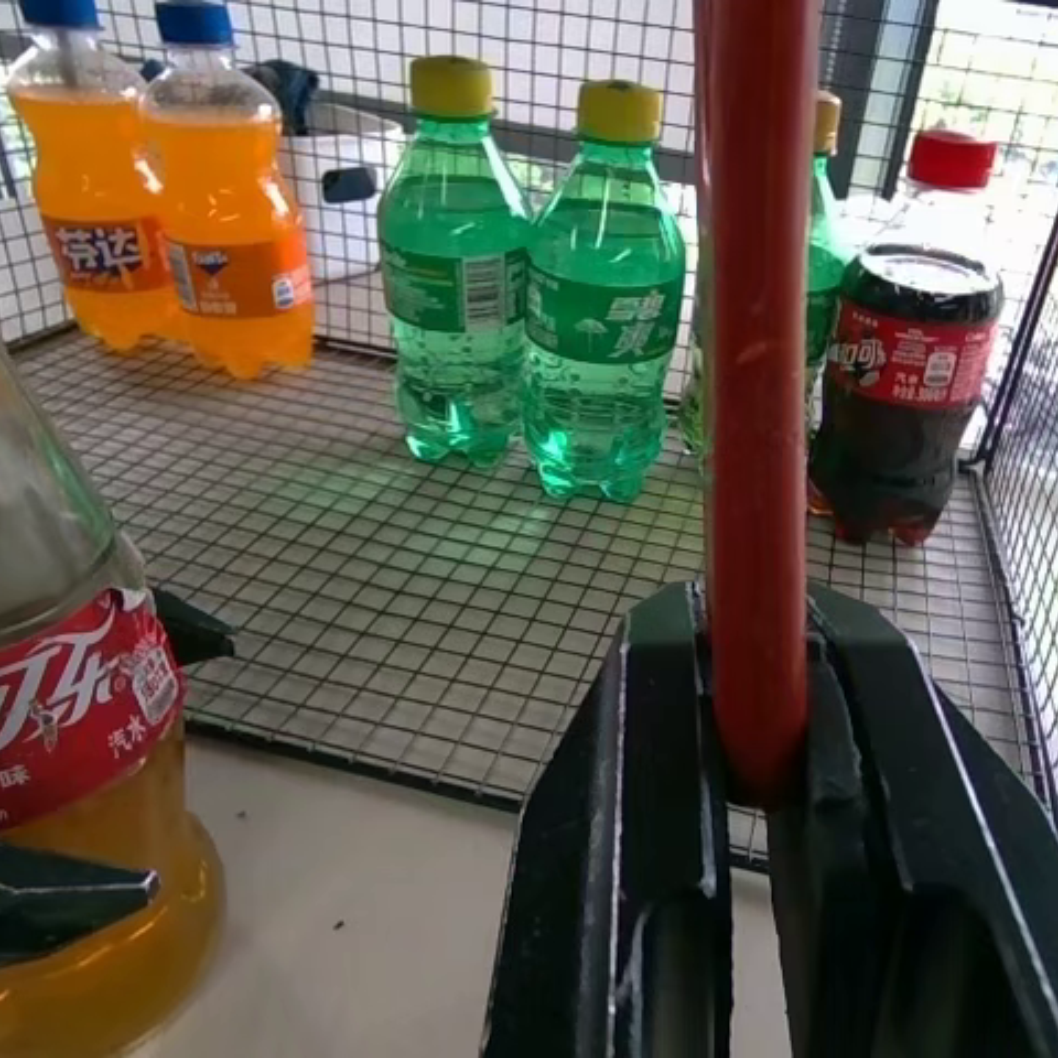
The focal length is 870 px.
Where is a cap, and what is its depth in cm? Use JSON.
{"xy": [951, 159], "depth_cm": 29.7}
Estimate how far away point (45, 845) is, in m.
0.152
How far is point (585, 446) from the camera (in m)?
0.354
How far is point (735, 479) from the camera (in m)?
0.065
